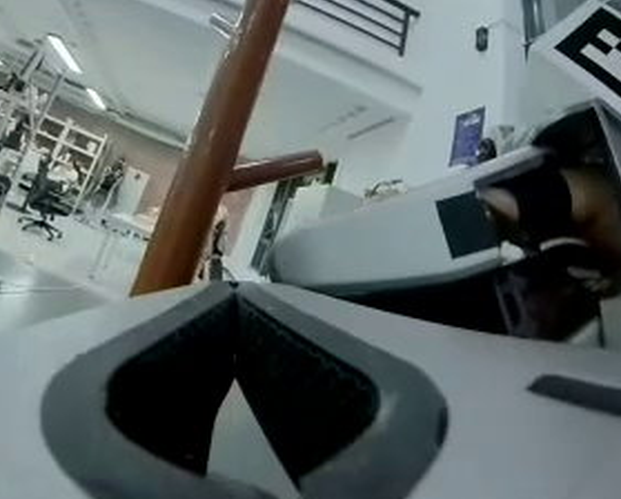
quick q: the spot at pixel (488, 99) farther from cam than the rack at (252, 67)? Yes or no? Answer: Yes
